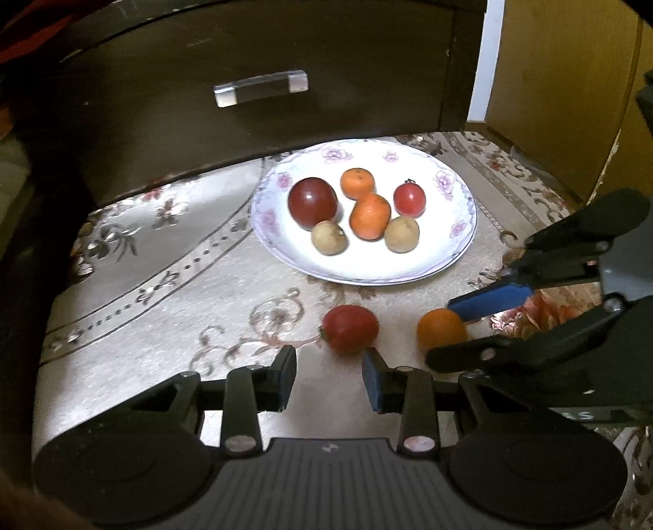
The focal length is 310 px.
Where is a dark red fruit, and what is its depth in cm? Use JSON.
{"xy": [311, 197], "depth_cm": 22.3}
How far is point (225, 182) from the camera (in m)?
0.30
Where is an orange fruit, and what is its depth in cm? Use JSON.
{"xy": [357, 183], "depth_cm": 25.3}
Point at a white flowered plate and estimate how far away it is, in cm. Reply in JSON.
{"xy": [447, 223], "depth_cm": 23.5}
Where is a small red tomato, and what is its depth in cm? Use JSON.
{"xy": [409, 197], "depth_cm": 23.8}
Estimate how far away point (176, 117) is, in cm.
24.9
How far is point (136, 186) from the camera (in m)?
0.29
